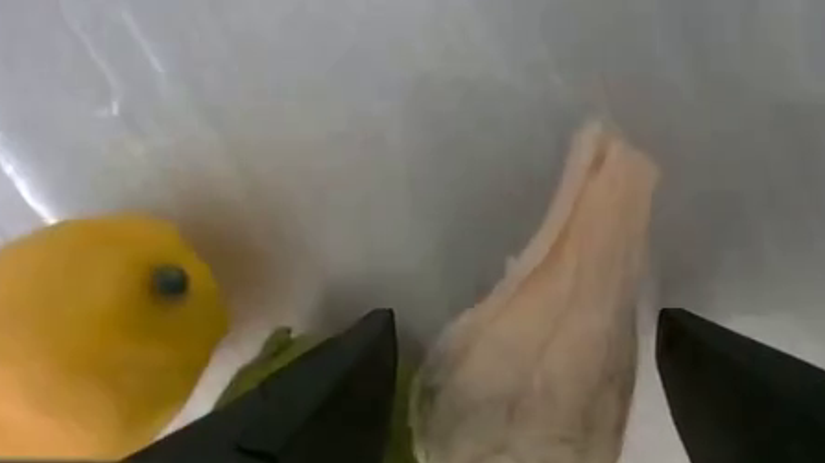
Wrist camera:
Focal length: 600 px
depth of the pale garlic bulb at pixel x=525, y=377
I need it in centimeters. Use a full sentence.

The photo places the pale garlic bulb at a depth of 9.3 cm.

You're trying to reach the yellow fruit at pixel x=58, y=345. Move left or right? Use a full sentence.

To line up with the yellow fruit at pixel x=58, y=345, the gripper must shift left.

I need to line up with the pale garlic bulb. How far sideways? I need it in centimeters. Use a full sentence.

Measured left/right from the fingertips, the pale garlic bulb sits 0.3 cm left.

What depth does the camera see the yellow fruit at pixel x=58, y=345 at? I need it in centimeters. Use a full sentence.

The estimated depth of the yellow fruit at pixel x=58, y=345 from the camera is 9.7 cm.

